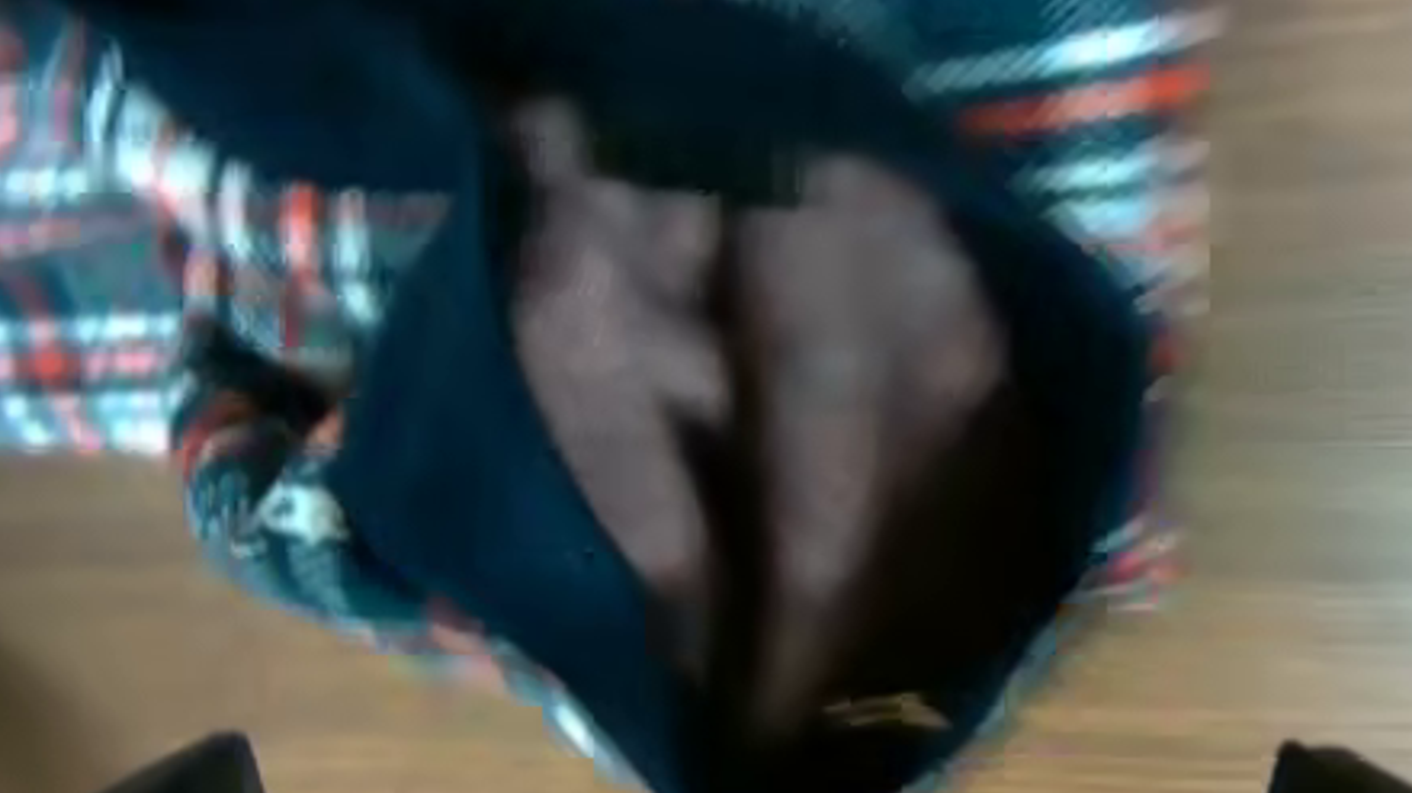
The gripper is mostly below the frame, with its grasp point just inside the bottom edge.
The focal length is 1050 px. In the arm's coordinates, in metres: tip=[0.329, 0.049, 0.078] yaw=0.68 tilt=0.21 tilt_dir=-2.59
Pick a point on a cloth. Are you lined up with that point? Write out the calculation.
Cloth: pixel (733, 444)
Spot straight below the gripper: (896, 427)
Error right in the picture ~ -0.027 m
Error up in the picture ~ -0.004 m
Picture right, in the arm's axes = (cos(yaw), sin(yaw)) = (cos(0.68), sin(0.68)) = (0.778, 0.629)
Picture up, in the arm's axes = (-sin(yaw), cos(yaw)) = (-0.629, 0.778)
Move = error right * picture right + error up * picture up = -0.027 * (0.778, 0.629) + (-0.004) * (-0.629, 0.778) = (-0.018, -0.020) m
New position = tip + move = (0.329, 0.049) + (-0.018, -0.020) = (0.311, 0.029) m
Length of the move = sqrt((-0.018)**2 + (-0.020)**2) = 0.027 m
Lined up (within 0.02 m)? 0.027 >= 0.02, so no
